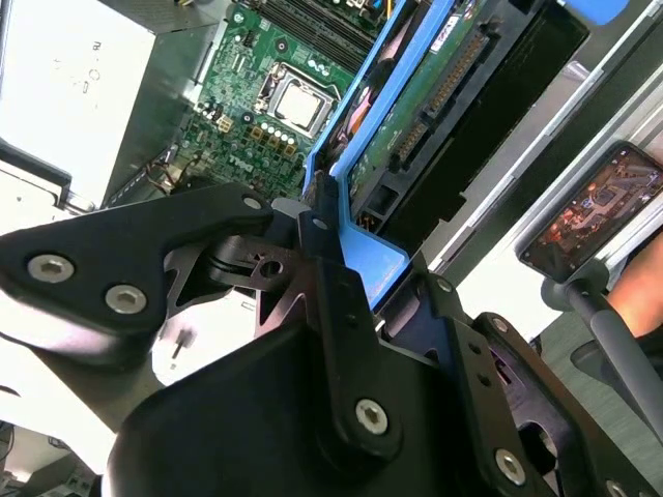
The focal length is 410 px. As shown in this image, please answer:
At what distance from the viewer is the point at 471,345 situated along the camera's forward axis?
3.78 inches

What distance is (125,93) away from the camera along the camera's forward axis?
0.841 feet

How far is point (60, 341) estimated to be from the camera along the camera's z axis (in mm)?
63

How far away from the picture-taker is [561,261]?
0.486 meters

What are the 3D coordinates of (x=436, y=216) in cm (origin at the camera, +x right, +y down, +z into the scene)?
(3.5, -1.0, 13.6)

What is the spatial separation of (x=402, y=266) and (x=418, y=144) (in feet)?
0.126

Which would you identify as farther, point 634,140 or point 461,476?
point 634,140

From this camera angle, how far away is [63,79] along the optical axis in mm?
252

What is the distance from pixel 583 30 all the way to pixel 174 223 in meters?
0.113

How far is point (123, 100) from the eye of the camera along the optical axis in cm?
25.8

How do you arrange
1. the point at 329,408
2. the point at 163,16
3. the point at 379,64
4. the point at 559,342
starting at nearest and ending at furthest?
the point at 329,408 < the point at 379,64 < the point at 163,16 < the point at 559,342

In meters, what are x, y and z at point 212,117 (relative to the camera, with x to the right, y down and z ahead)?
(-0.115, -0.126, 0.401)

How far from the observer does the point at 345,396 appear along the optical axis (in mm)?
65

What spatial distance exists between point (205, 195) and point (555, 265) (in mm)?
493

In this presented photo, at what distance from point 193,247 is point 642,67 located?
26.8 centimetres

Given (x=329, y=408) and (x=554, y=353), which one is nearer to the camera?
(x=329, y=408)

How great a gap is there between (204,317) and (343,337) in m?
0.509

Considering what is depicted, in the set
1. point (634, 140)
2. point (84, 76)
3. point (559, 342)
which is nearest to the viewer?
point (84, 76)

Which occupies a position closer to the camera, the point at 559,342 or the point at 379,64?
the point at 379,64

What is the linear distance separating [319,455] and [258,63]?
0.379 meters

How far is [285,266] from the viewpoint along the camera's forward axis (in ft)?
0.355

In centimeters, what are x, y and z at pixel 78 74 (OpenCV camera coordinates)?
(-15.5, -10.6, 25.0)

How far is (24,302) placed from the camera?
60mm
